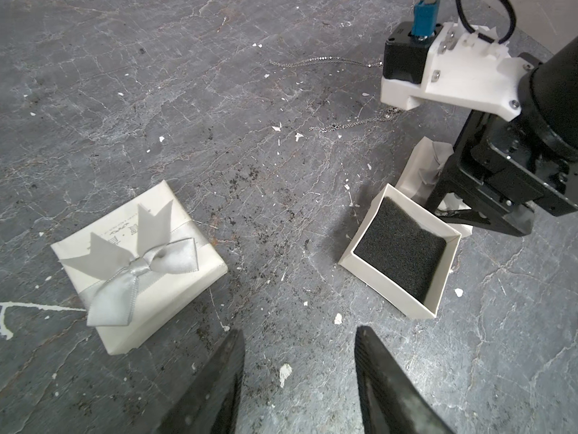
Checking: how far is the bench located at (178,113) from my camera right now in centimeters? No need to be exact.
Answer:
25
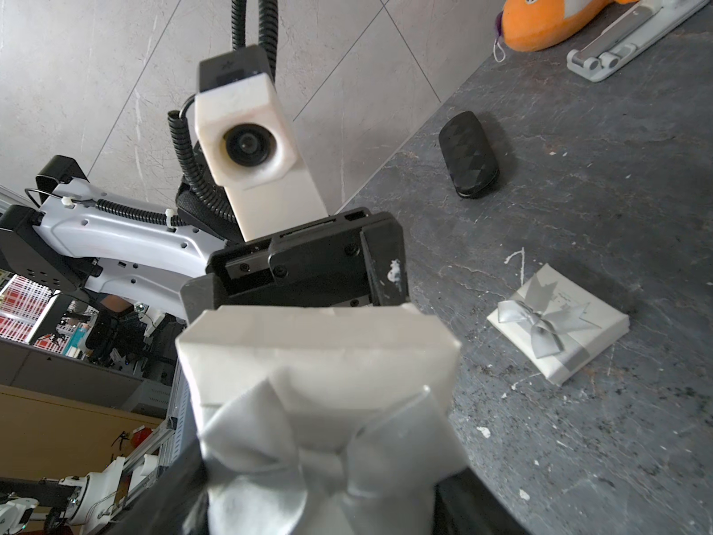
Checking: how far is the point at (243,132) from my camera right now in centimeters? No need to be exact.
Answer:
10
